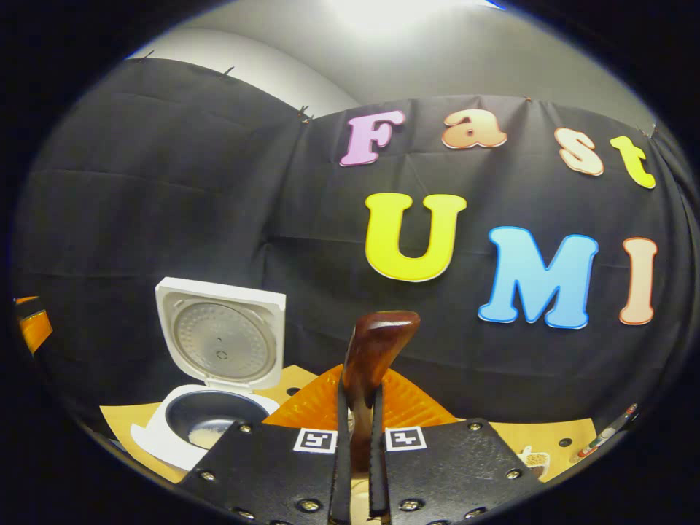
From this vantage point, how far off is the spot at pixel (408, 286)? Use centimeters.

71 cm

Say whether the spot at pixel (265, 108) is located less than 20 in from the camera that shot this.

no

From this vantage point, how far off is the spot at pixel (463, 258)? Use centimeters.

63 cm

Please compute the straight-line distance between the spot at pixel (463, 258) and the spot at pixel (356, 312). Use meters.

0.41 m

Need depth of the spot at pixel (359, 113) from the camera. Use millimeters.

918 mm

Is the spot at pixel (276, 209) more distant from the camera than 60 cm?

yes

